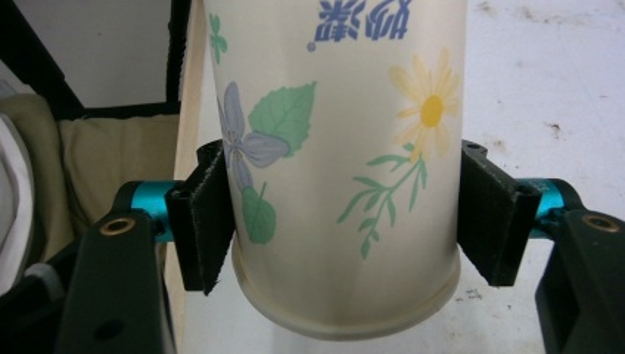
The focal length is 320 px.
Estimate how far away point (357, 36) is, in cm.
6.3
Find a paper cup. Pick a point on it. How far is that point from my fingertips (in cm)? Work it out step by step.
Where the fingertips would meet: pixel (337, 195), depth ≈ 11.2 cm
Paper cup: pixel (339, 70), depth ≈ 6.5 cm
Forward = object depth - fingertip depth = 6.5 - 11.2 = -4.7 cm
Right of the fingertips ≈ -0.3 cm
Down from the fingertips ≈ -2.8 cm
Distance = √(forward² + right² + down²) = √((-4.7)² + (-0.3)² + (-2.8)²) = 5.5 cm
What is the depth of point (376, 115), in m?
0.068
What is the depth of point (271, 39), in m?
0.065
